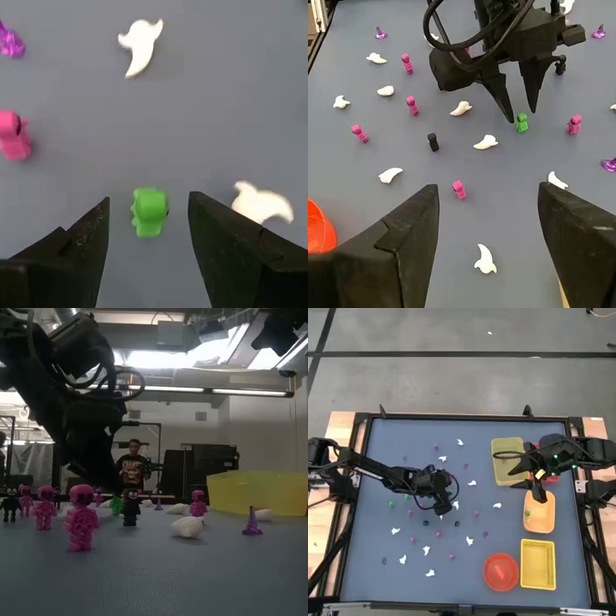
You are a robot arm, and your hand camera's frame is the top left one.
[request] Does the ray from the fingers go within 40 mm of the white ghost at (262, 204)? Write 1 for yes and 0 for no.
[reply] 0
